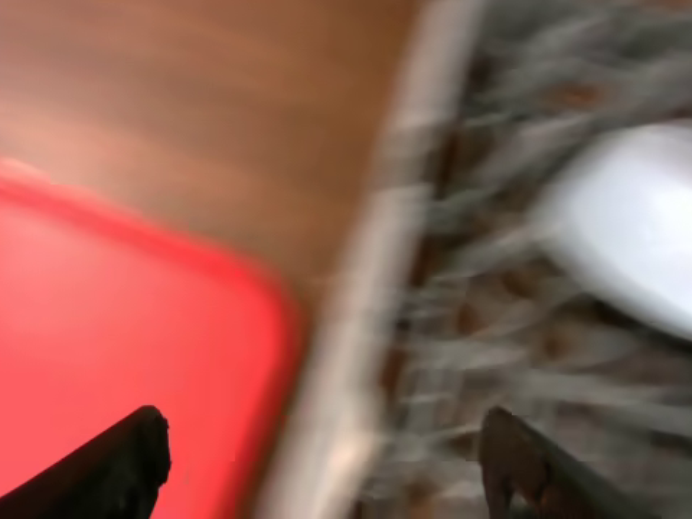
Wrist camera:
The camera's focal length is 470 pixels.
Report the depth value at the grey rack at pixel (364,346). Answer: 25.5 centimetres
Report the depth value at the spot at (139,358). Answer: 27.0 centimetres
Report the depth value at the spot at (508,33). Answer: 29.5 centimetres
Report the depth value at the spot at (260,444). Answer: 26.4 centimetres
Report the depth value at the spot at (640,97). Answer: 28.1 centimetres
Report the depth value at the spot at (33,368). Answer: 26.6 centimetres
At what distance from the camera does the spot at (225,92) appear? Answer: 30.7 centimetres
